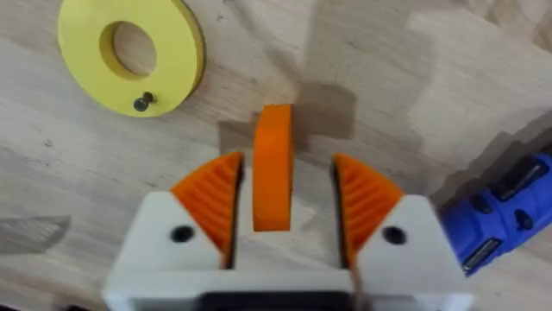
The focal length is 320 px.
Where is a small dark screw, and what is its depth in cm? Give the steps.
Location: (142, 103)
Edge pixels: (135, 109), (152, 94)
Apparent size = sqrt((152 - 135)^2 + (109 - 94)^2) = 23 px
Real size ≈ 1.5 cm
Distance = focal length * real size / apparent size = 320 * 1.5 / 23 = 20.9 cm
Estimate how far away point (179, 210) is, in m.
0.124
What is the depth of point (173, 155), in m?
0.253
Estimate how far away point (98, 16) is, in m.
0.195
